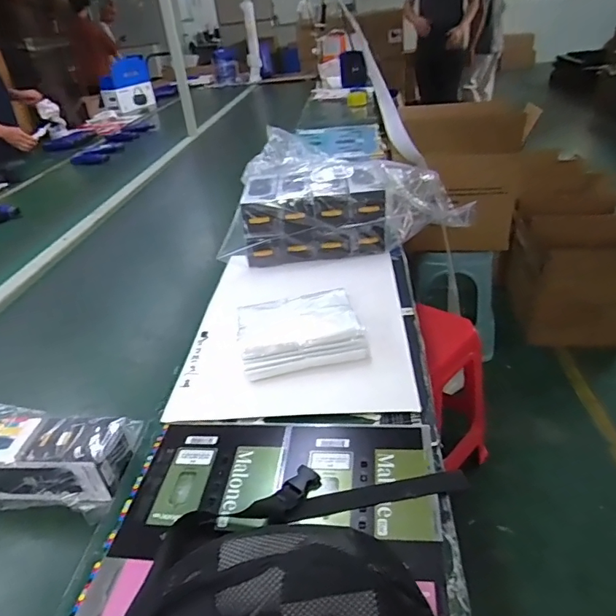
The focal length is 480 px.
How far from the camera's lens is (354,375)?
0.729 m

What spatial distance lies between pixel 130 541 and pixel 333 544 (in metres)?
0.246

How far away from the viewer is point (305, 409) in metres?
0.683

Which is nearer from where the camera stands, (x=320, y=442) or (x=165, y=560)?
(x=165, y=560)

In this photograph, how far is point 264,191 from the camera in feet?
3.689

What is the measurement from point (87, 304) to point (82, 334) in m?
0.113

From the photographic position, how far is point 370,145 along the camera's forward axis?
2.219 m

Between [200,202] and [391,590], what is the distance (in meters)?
1.879

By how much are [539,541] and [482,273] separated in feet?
3.113

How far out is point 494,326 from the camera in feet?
6.163

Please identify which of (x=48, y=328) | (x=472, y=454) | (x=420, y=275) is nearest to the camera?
(x=48, y=328)

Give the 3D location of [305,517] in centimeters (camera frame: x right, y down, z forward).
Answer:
(-0.2, 23.8, 52.9)

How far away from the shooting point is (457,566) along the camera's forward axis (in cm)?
46.2

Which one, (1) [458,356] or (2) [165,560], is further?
(1) [458,356]

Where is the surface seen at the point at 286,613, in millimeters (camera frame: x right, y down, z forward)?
(-18, 254, 384)

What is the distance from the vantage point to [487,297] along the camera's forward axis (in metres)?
1.854

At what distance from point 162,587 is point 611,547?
4.167 feet

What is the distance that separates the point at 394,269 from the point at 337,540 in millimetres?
670

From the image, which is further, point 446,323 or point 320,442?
point 446,323

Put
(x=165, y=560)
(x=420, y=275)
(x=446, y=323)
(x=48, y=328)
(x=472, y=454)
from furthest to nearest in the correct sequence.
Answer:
(x=420, y=275) > (x=472, y=454) > (x=446, y=323) > (x=48, y=328) > (x=165, y=560)

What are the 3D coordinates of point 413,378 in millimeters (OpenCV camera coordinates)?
(157, 106, 708)

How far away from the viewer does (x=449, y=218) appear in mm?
1169

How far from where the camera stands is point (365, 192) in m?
1.031
